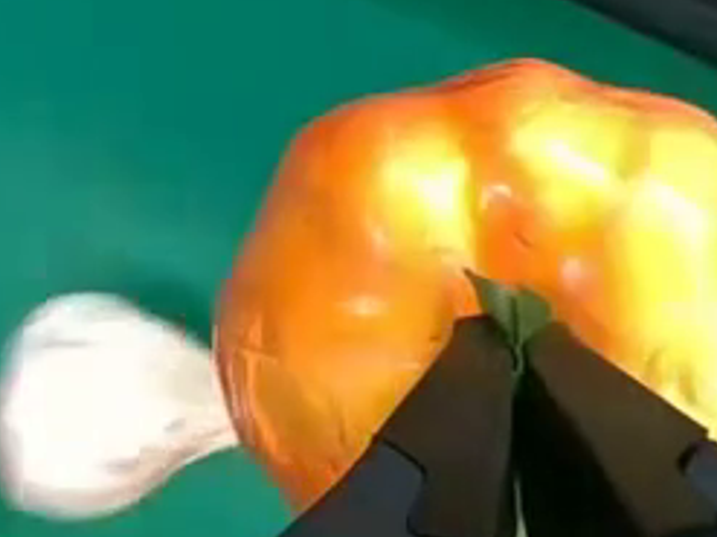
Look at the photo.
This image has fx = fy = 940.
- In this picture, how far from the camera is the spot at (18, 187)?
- 9.2 inches.
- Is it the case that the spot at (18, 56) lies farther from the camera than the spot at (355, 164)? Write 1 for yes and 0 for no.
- 1
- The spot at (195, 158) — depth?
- 9.1 inches.
